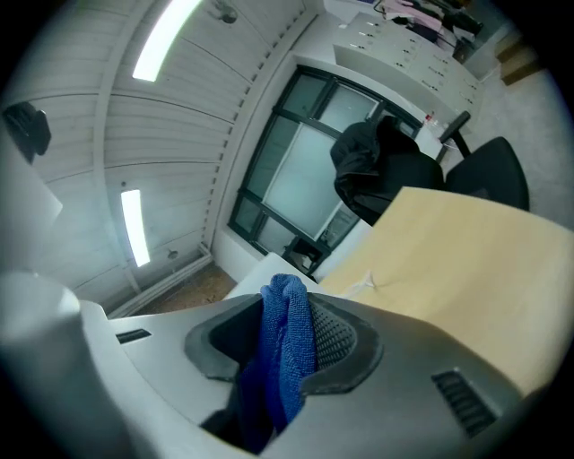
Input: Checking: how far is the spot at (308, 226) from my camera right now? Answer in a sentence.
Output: Seen from the camera, the spot at (308, 226) lies at a depth of 270 cm.
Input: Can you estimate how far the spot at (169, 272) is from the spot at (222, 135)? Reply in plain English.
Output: Straight-line distance, the spot at (222, 135) to the spot at (169, 272): 340 cm.
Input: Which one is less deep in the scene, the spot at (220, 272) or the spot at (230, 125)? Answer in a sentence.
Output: Between the spot at (220, 272) and the spot at (230, 125), the lens is nearest to the spot at (230, 125).
